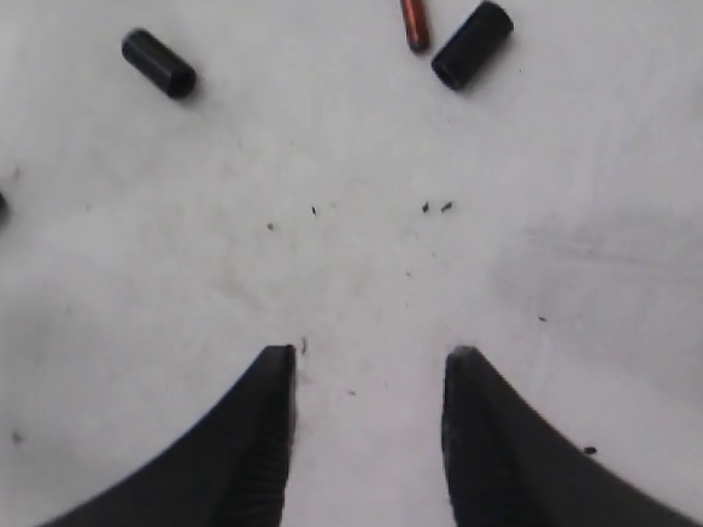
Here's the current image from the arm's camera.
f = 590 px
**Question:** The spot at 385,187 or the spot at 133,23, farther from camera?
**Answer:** The spot at 133,23.

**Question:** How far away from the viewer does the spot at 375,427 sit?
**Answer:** 24.3 cm.

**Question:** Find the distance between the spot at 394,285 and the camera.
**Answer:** 24.7 cm.

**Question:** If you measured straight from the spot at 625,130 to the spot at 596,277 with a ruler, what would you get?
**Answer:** 6.0 cm.

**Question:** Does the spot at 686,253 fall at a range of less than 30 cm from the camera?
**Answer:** Yes.

